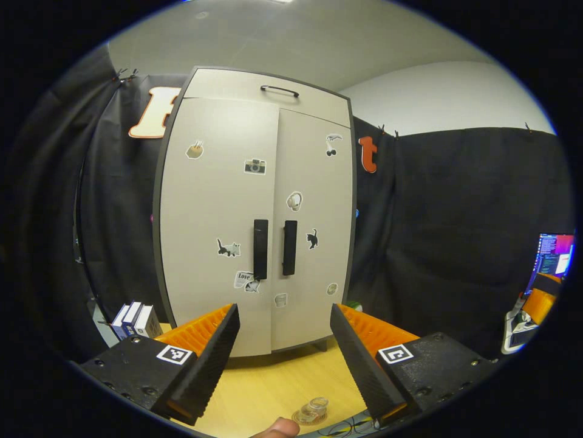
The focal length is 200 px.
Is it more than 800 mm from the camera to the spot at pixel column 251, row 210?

No.

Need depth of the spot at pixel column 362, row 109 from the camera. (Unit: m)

1.817 m.

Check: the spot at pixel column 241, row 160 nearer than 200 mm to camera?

No.

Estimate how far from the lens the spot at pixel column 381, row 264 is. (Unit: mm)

1199 mm.

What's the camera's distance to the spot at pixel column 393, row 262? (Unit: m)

1.145 m.

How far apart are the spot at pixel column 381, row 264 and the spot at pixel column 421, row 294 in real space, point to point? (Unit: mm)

379 mm.

